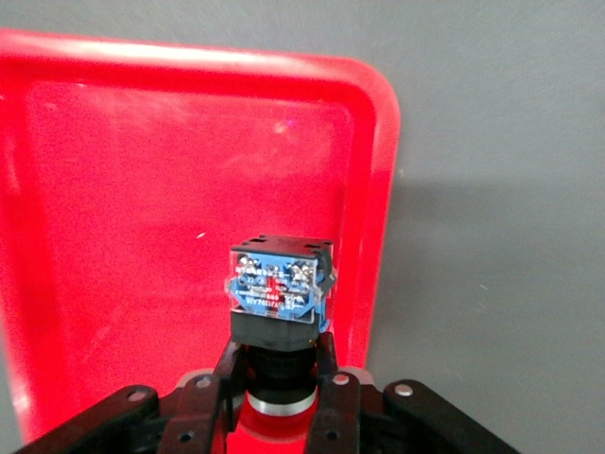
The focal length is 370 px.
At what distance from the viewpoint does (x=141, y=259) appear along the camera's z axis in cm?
27.4

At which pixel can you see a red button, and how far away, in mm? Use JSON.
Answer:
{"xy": [276, 293], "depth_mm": 130}

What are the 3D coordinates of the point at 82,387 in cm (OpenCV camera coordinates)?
(-19.0, 13.3, 31.0)

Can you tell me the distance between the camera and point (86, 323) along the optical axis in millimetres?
290

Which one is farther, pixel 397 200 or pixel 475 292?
pixel 475 292

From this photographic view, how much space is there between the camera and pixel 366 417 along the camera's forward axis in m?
0.107

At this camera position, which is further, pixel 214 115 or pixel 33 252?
pixel 33 252

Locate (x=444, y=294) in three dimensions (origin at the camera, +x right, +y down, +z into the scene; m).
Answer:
(0.110, 0.050, 0.288)

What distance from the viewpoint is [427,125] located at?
0.247 metres

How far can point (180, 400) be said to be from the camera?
0.354ft

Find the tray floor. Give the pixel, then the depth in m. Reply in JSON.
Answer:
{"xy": [142, 189], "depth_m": 0.257}

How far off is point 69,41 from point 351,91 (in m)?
0.165

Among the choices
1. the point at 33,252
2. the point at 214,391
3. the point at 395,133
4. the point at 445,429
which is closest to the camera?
the point at 445,429

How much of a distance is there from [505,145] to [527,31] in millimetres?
70

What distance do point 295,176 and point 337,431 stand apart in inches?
7.46

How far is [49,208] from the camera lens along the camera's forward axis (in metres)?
0.260

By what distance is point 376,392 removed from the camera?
0.388 feet

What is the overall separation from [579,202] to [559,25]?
122 millimetres

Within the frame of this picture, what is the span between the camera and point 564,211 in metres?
0.268
